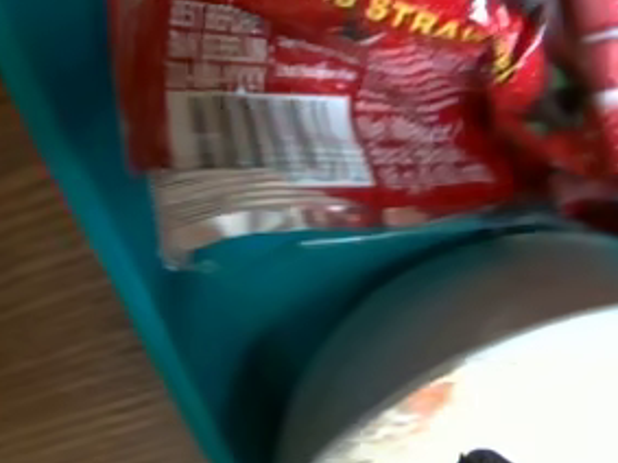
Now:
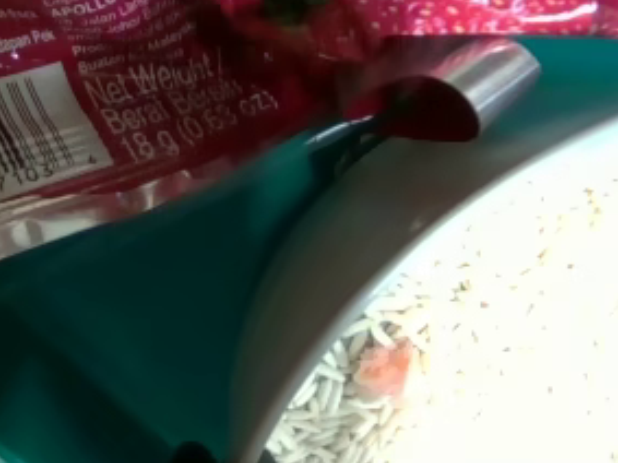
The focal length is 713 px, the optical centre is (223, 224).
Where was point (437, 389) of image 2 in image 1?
[508, 429]
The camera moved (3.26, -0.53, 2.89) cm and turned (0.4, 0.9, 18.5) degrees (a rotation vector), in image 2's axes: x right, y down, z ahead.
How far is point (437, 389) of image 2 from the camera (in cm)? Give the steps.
Match in image 1: (508, 429)
Lens distortion: small
With the camera's turn undone = (508, 429) rotated by (-0.4, -0.9, -18.5) degrees = (546, 334)
Parallax in x = 546 - 437 = 109 px
Pixels from centre = 546 - 223 = 323 px
Depth = (focal length · move right - pixels from centre · move ahead) / parallax = (713 · 3.26 - 323 · 2.89) / 109 = (2324.38 - 933.47) / 109 = 1390.91 / 109 = 12.8 cm
